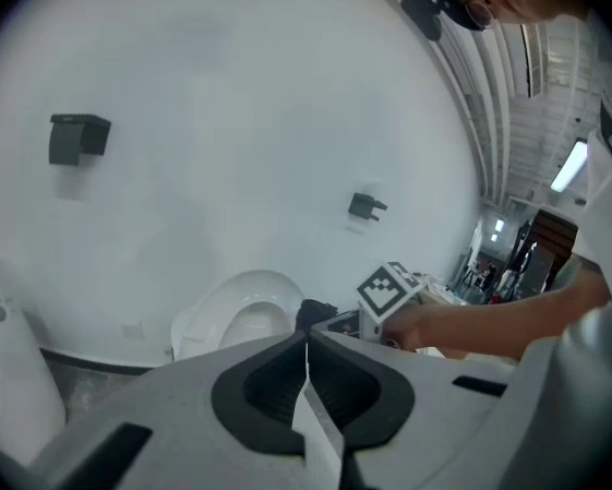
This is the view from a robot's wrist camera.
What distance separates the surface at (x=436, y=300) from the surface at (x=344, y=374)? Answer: About 1.491 m.
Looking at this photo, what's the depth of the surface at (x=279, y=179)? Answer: About 0.575 m.
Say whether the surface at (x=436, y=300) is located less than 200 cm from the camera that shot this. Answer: Yes.
